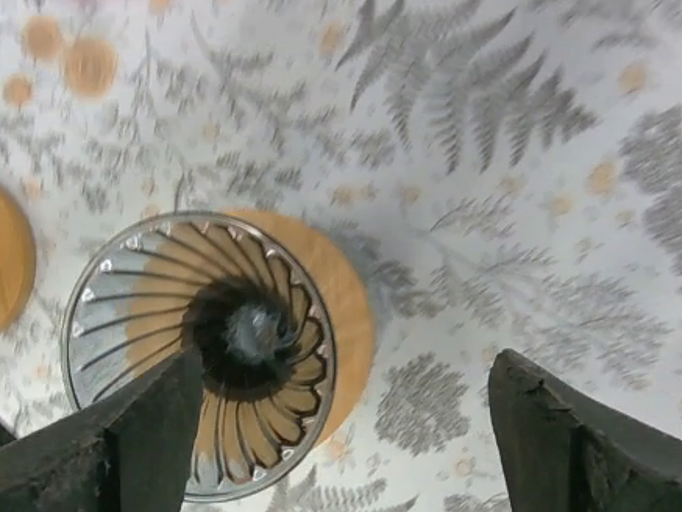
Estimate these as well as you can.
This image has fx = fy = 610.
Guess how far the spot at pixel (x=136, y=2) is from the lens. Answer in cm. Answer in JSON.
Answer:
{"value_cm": 40.9}
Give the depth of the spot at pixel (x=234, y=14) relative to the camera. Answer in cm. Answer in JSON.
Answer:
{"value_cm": 39.6}
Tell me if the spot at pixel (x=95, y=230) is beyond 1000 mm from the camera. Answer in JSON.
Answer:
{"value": false}
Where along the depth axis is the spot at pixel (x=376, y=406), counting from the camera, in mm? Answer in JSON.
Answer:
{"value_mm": 378}
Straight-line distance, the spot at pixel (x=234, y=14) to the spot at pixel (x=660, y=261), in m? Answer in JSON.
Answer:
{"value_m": 0.300}
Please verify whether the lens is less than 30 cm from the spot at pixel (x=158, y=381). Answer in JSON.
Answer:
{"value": true}
